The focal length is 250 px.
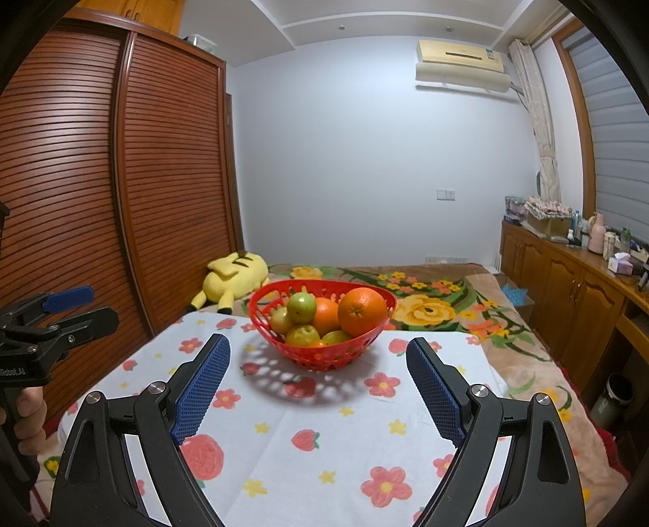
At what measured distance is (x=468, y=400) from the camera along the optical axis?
68 millimetres

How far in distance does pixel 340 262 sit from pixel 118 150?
2023 mm

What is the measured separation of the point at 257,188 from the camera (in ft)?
7.563

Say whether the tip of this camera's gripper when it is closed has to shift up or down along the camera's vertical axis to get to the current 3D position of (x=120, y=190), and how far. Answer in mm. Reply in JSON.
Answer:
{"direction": "up", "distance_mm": 312}

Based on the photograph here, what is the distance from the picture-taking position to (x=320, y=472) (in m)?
0.210

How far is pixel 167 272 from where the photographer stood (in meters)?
0.922

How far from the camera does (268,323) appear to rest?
42.9cm

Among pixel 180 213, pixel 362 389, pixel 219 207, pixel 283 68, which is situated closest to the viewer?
pixel 362 389

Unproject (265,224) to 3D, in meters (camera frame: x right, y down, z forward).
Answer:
(-0.518, -0.432, 2.422)

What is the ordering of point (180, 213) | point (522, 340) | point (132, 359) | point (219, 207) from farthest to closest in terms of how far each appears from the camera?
point (219, 207), point (180, 213), point (522, 340), point (132, 359)

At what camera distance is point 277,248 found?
247.7 centimetres

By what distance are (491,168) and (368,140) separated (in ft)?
3.714

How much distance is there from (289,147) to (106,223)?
1.802 meters

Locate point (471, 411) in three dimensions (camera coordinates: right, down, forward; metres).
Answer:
(0.054, 0.050, 0.065)

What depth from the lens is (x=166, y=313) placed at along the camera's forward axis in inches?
35.66

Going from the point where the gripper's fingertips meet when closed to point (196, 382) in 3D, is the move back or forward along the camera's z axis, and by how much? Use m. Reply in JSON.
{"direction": "back", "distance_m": 0.050}

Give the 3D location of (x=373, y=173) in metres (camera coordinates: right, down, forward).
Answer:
(0.477, -0.811, 2.000)

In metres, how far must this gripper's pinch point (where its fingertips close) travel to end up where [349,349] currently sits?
0.210

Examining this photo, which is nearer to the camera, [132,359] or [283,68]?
[132,359]

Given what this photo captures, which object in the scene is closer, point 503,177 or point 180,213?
point 180,213

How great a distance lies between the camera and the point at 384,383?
34.2cm

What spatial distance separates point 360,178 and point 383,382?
6.446 feet

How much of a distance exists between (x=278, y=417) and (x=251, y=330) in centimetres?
24.1

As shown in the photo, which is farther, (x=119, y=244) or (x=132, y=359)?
(x=119, y=244)

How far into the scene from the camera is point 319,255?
2.393m

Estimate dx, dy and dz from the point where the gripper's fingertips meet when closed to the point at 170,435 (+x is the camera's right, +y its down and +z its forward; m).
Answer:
(-0.046, 0.015, -0.075)

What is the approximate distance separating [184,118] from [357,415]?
1289 mm
